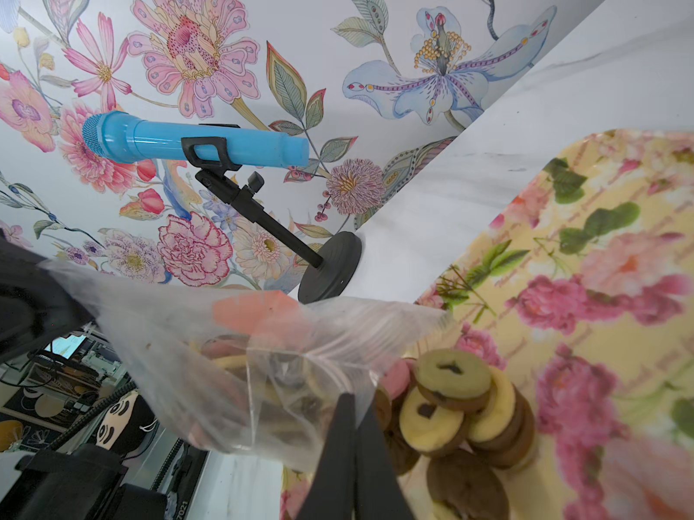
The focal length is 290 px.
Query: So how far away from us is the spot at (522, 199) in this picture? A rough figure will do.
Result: The spot at (522, 199) has a depth from the camera of 7 in.
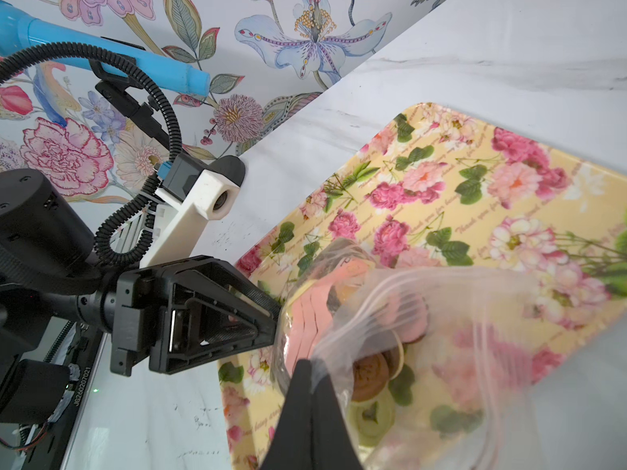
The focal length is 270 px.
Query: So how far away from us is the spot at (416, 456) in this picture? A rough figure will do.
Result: The spot at (416, 456) has a depth from the camera of 6 in.
